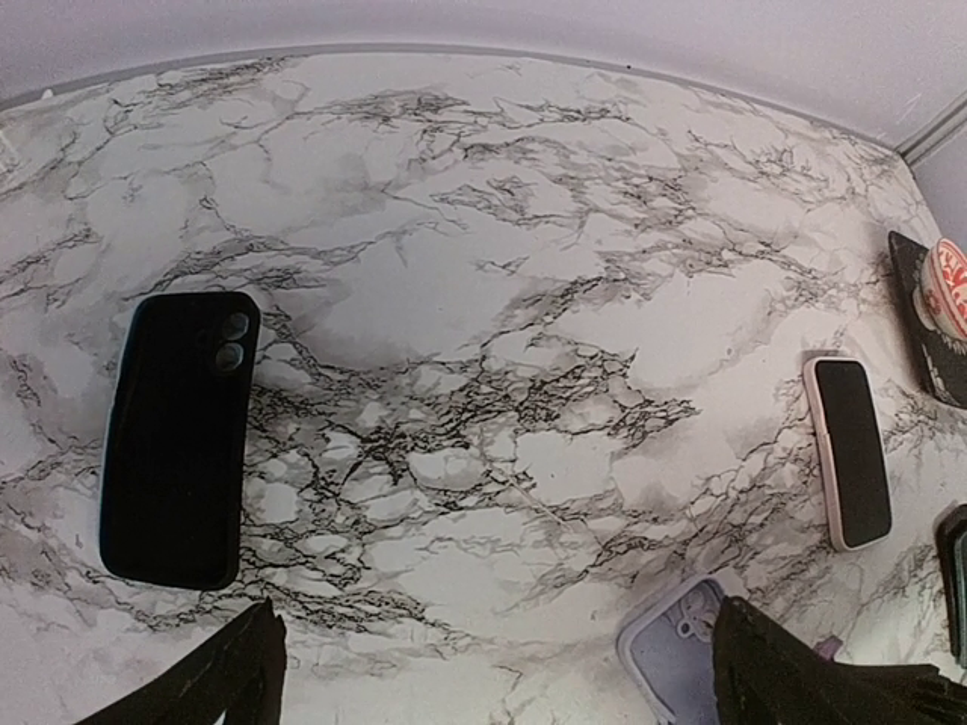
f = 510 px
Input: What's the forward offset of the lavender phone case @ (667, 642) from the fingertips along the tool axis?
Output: 10.5 centimeters
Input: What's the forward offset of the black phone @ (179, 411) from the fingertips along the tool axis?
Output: 13.0 centimeters
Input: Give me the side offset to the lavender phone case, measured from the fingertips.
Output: Right by 9.9 centimeters
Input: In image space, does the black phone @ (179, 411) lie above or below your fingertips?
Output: Above
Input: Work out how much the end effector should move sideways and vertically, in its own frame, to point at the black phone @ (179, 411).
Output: Left by 15.8 centimeters; down by 2.3 centimeters
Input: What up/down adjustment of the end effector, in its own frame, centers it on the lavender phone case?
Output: Down by 16.1 centimeters
